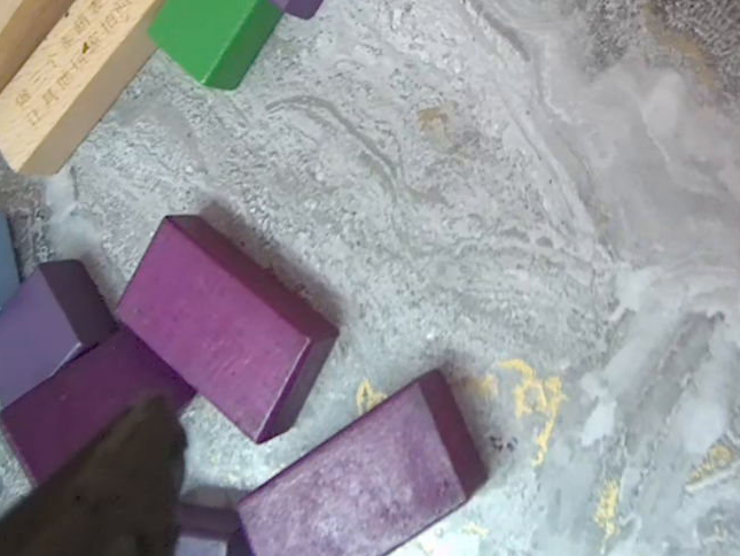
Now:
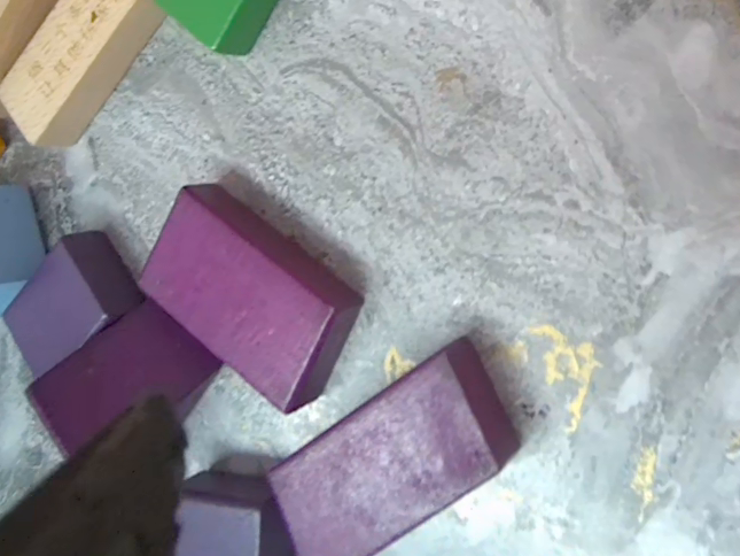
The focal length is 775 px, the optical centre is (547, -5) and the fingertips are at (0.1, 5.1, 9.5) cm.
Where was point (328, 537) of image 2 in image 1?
out of view
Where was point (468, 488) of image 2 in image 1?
[436, 519]
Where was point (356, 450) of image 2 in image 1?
[326, 481]
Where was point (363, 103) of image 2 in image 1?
[346, 140]
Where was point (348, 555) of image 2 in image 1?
out of view
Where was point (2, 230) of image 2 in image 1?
out of view
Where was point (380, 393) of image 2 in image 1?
[352, 424]
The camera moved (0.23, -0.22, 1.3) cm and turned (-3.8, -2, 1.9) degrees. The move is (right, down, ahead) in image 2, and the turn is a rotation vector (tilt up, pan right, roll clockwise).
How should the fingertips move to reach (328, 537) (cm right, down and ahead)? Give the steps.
Same point in image 1: out of view, so can't triangulate
Depth by eye ≈ 18.9 cm
Right of the camera ≈ -5.4 cm
Down from the camera ≈ 12.3 cm
Offset = (right, down, depth) − fingertips = (-5.4, 12.3, 18.9) − (0.1, 5.1, 9.5) = (-5.5, 7.2, 9.4) cm
Between the fingers? no
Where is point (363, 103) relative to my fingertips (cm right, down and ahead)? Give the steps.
Same point in image 1: (346, 140)
Lens distortion: small
Corrected for the turn = (346, 140) rotated by (3.8, 2, -1.9) degrees = (381, 92)
Parallax in x = 381 − 363 = 18 px
Pixels from centre = 381 − 547 = -166 px
Depth = (focal length × move right − pixels from centre × move ahead) ÷ parallax = (775 × 0.23 − (-166) × 1.3) ÷ 18 = (178.25 − (-215.8)) ÷ 18 = 394.05 ÷ 18 = 21.9 cm
Right of the camera ≈ -5.2 cm
Down from the camera ≈ 2.9 cm
Offset = (right, down, depth) − fingertips = (-5.2, 2.9, 21.9) − (0.1, 5.1, 9.5) = (-5.3, -2.2, 12.4) cm
Between the fingers? no
